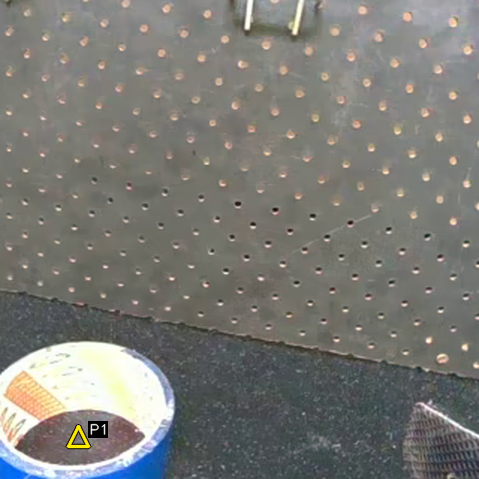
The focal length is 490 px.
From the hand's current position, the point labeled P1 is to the left.
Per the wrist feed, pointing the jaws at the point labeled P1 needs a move down.
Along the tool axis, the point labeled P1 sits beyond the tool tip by 12.3 cm.
